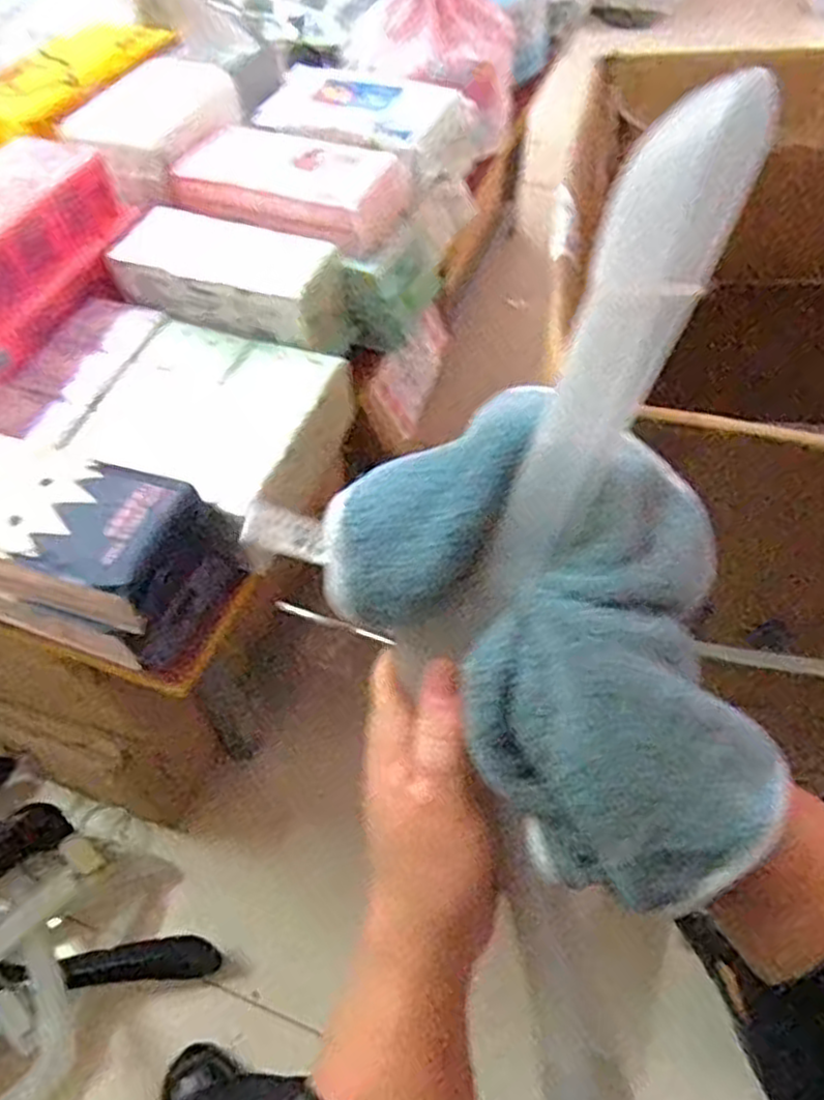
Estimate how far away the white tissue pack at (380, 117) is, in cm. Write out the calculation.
Edge pixels: (277, 90), (481, 156)
True size ≈ 18.9 cm
Size in the image = √((481 − 277)² + (156 − 90)²) = 214 px
Focal length ≈ 770 px
Depth = focal length × true size / size in the image = 770 × 18.9 / 214 = 68.0 cm
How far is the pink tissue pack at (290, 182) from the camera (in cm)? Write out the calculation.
Edge pixels: (172, 166), (409, 210)
True size ≈ 19.7 cm
Size in the image = √((409 − 172)² + (210 − 166)²) = 241 px
Depth = focal length × true size / size in the image = 770 × 19.7 / 241 = 62.9 cm
